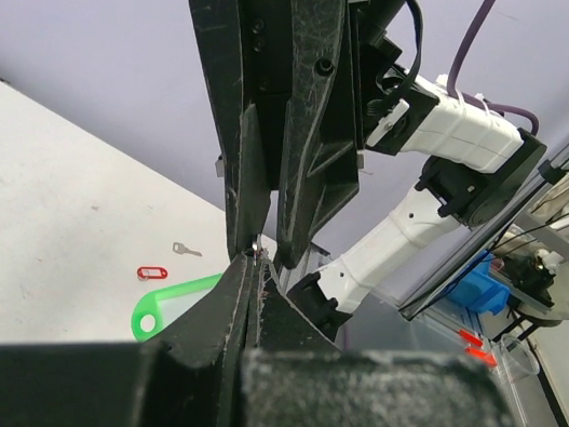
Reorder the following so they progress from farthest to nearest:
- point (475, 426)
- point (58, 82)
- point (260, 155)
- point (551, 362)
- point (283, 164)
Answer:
point (551, 362) > point (58, 82) > point (260, 155) > point (283, 164) > point (475, 426)

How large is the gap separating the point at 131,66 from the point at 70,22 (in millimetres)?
139

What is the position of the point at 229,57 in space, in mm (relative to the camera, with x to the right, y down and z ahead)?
(-24, -66, 181)

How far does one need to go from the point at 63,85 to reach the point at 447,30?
2.417 ft

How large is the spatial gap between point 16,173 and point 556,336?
3.102 m

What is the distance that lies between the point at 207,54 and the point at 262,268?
0.106 meters

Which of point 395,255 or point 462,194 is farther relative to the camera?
point 395,255

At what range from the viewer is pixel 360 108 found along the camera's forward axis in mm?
211

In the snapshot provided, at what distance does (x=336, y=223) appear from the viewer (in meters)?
0.901

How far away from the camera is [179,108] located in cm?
83.5

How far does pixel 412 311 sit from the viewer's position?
91.0cm

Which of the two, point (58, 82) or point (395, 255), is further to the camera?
point (58, 82)

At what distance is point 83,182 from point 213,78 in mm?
633

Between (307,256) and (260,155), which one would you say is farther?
(307,256)

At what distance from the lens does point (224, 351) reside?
0.232ft

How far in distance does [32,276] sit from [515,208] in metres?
0.782

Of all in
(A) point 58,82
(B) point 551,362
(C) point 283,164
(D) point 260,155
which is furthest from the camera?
(B) point 551,362

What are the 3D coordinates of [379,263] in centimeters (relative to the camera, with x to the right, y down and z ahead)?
(12.3, 6.5, 55.7)

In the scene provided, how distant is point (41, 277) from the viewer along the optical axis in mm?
553

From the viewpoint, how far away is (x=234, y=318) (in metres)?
0.090

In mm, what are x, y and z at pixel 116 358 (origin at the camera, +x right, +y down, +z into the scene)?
(-13, 11, 33)

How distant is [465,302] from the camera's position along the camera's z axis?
1134mm

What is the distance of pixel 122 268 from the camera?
2.076 ft
